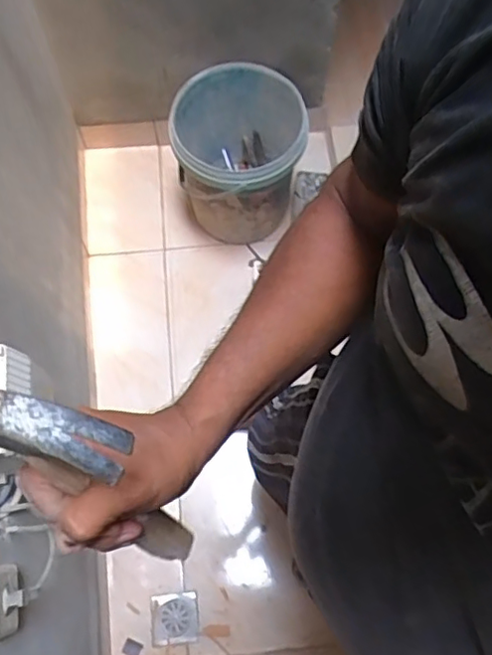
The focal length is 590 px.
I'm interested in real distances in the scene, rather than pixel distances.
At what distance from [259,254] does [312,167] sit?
33.6 cm

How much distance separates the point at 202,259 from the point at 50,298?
534 mm

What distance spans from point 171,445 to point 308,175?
142.5 centimetres

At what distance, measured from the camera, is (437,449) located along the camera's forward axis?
0.310 metres

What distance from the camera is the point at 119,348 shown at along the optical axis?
1.495m

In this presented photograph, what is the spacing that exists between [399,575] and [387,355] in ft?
0.405

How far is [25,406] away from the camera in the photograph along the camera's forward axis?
0.291m

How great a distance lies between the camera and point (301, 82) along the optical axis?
154.6 cm

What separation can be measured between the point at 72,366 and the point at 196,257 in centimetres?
53.5

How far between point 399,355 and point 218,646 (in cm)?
119.8

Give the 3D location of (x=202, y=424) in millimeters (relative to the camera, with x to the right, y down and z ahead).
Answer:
(-30, 66, 404)

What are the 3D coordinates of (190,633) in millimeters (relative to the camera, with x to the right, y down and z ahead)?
(-122, 670, 1304)

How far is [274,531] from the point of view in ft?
4.492

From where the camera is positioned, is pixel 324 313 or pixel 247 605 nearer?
pixel 324 313

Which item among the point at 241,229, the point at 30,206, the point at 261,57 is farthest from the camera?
the point at 241,229

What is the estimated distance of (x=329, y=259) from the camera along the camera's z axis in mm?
450

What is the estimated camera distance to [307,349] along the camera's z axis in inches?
17.69

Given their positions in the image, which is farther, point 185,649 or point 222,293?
point 222,293

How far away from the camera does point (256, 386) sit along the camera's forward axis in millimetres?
428

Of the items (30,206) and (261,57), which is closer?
(30,206)

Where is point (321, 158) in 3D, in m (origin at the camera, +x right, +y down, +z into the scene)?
(0.217, -0.487, 1.713)

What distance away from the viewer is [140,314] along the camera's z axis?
1.552m

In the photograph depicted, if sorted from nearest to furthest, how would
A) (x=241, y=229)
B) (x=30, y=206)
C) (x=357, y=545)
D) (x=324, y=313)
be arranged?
(x=357, y=545)
(x=324, y=313)
(x=30, y=206)
(x=241, y=229)
